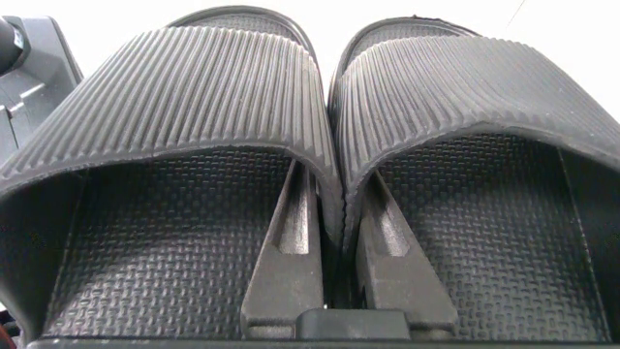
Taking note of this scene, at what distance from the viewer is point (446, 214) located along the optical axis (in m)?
0.105

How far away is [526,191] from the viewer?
0.115 metres

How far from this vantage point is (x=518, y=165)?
11.9cm

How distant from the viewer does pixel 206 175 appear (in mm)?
101

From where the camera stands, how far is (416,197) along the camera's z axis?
109 mm

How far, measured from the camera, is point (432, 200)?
10.9 centimetres

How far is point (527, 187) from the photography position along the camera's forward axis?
115mm

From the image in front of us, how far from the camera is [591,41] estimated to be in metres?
0.378

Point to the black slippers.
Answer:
(194, 107)
